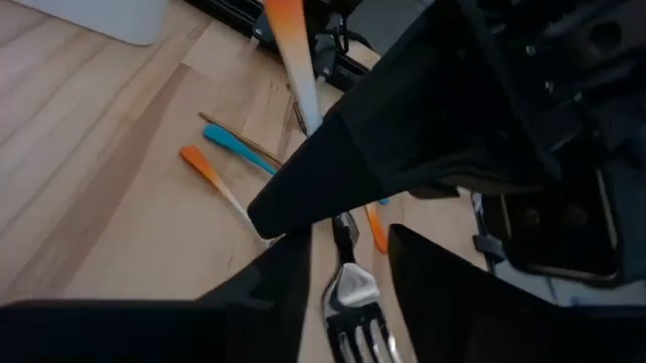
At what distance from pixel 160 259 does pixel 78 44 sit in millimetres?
233

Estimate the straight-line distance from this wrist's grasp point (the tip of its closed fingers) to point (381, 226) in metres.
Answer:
0.29

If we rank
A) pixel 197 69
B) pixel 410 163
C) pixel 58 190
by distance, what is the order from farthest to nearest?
pixel 197 69 → pixel 58 190 → pixel 410 163

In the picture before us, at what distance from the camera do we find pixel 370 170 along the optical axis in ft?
0.31

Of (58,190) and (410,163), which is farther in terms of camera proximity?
(58,190)

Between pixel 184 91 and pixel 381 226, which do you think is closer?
pixel 184 91

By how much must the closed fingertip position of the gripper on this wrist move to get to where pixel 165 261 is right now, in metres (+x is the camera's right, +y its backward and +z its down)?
(-0.134, -0.142, 0.041)

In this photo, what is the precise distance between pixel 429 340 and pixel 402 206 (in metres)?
0.37

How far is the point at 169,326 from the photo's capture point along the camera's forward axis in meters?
0.03

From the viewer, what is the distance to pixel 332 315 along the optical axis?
29.8cm

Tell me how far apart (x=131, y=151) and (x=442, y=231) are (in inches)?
15.18

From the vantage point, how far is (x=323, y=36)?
0.48 metres

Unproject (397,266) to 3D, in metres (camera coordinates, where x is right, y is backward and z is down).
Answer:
(0.021, -0.096, 0.024)

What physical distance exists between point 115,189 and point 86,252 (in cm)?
5.5

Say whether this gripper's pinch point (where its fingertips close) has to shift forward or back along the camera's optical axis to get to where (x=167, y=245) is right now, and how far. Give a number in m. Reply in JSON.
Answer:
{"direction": "forward", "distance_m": 0.149}

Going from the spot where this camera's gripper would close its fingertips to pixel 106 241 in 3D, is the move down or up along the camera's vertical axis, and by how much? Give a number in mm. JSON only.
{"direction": "down", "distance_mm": 23}

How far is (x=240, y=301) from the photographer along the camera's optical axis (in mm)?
58

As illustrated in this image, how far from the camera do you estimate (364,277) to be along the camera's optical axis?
33.9cm

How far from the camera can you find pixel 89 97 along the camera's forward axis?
0.29 m

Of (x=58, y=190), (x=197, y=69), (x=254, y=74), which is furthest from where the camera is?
(x=254, y=74)

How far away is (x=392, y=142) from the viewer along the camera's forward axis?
0.10 metres

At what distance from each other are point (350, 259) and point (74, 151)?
264 mm

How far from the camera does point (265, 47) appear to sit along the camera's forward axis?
1.501ft

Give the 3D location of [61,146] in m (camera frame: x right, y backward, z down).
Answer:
(-0.210, -0.257, -0.030)

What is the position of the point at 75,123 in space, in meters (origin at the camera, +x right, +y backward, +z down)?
(-0.210, -0.272, -0.051)

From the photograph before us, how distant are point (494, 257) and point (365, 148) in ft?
1.51

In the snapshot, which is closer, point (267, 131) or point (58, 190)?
point (58, 190)
